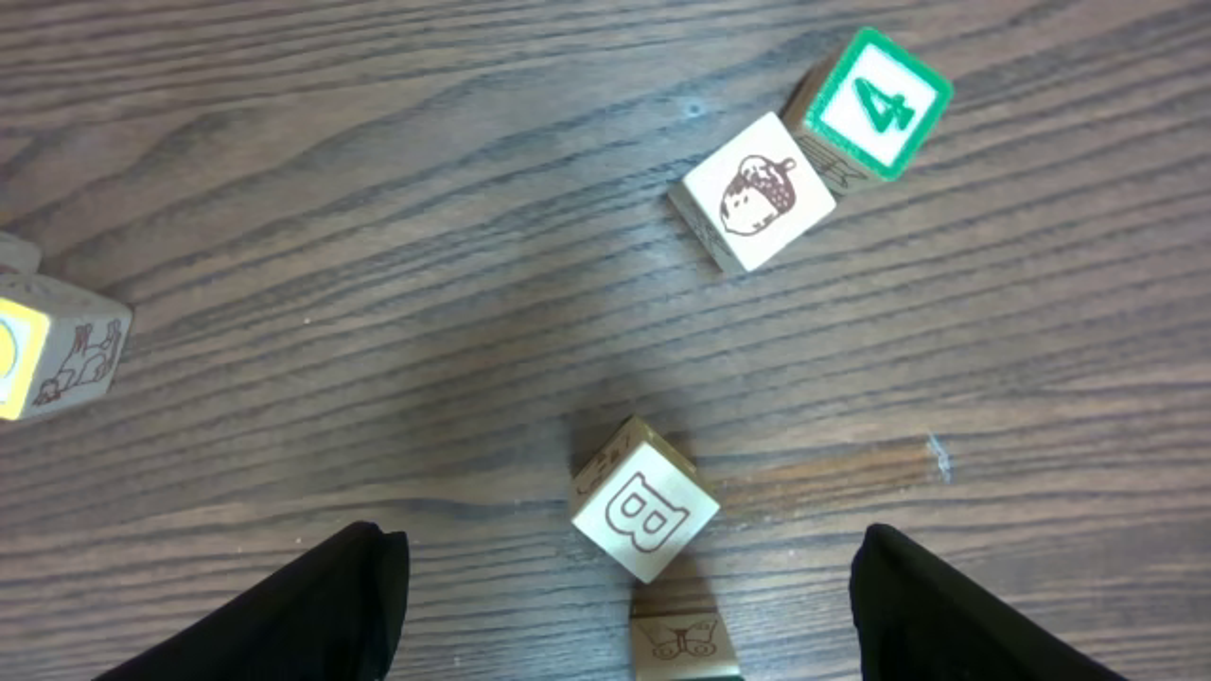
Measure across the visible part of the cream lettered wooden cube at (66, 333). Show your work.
Actual size ≈ 3.5 cm
Opposite edges: (66, 284), (66, 407)
Size in pixels = 407 − 284 = 123 px
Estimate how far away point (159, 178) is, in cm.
18.1
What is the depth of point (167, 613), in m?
0.196
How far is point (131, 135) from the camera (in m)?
0.180
